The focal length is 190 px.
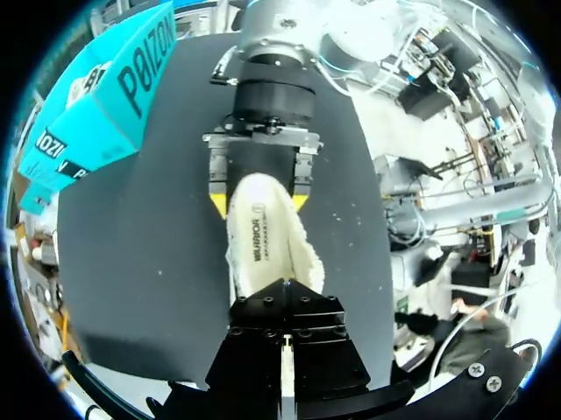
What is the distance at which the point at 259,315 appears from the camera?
2.95 inches

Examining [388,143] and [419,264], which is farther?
[388,143]

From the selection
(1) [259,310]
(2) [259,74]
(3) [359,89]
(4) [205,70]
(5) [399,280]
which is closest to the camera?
(1) [259,310]

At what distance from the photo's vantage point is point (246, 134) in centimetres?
18.9

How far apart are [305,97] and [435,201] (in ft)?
6.126

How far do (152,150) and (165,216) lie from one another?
0.374 ft

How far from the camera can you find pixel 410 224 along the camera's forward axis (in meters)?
0.860

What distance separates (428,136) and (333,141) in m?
2.449

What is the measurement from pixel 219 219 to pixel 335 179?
19.2cm

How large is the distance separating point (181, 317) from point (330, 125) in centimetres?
40.8

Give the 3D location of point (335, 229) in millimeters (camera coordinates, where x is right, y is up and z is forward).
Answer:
(77, -23, 282)

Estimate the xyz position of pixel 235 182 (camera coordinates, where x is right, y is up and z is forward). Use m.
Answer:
(-0.072, 0.046, 0.253)

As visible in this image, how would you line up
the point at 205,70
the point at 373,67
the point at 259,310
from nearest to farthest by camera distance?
the point at 259,310 < the point at 205,70 < the point at 373,67

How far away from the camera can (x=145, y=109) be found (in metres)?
0.207

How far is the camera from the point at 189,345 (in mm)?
194

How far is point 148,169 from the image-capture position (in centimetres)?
21.9

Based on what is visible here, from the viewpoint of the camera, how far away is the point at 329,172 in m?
0.296

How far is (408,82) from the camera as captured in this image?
1.287 m

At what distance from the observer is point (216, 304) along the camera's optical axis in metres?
0.218

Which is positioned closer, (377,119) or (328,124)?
(328,124)

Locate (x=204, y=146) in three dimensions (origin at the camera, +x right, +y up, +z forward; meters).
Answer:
(-0.123, 0.104, 0.249)

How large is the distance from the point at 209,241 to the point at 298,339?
20.1 centimetres

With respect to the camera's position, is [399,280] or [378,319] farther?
[399,280]
